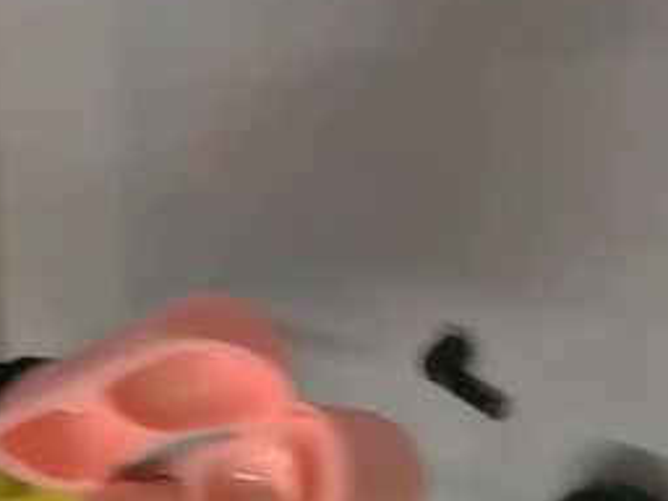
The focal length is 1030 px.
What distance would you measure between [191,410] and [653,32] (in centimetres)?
16.5

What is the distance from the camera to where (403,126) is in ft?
1.105

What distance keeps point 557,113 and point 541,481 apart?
0.108 metres

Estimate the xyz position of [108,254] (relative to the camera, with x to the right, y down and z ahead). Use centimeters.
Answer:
(-11.8, 0.2, 53.9)

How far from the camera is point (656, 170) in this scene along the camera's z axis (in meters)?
0.259

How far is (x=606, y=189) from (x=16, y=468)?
6.73 inches

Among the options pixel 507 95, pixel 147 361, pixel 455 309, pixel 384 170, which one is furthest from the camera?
pixel 384 170

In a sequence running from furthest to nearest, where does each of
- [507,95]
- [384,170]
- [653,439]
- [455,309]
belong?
[384,170] → [455,309] → [507,95] → [653,439]

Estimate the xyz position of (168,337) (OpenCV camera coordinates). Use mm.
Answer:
(-22, 12, 138)

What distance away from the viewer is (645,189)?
0.860ft

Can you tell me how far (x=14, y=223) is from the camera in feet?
2.153

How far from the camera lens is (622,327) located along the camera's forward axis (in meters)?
0.273

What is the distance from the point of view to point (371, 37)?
1.132 feet

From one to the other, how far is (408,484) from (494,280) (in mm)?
166

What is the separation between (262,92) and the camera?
1.321 feet

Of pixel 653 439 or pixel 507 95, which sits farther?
pixel 507 95

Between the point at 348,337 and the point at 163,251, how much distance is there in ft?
0.477

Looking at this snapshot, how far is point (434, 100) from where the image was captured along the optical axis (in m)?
0.324

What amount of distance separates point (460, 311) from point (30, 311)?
0.401m

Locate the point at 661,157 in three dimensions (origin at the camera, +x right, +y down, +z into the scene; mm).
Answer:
(82, -23, 257)

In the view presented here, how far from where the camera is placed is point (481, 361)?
1.041 feet

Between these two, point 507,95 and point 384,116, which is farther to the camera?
point 384,116
